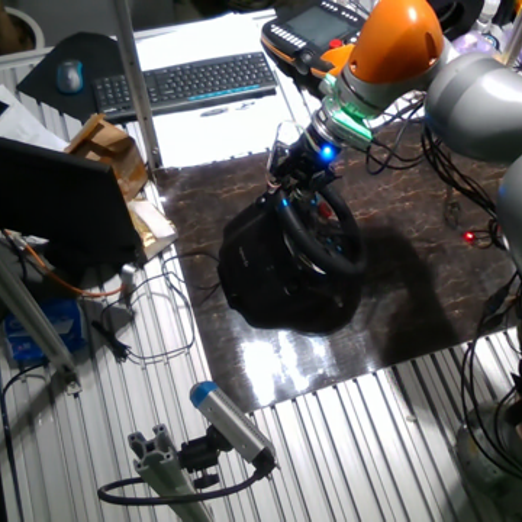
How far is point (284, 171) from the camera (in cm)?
121.2
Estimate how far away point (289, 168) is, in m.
1.202
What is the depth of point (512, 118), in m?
0.865
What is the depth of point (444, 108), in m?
0.908
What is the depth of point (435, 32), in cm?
100.5
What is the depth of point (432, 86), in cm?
92.6
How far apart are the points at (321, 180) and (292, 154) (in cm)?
8.5
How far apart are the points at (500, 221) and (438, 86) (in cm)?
22.7
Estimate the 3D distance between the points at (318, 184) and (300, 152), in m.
0.082
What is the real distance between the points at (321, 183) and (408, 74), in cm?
29.2
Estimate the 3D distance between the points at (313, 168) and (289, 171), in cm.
4.6
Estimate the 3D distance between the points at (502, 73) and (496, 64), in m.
0.025
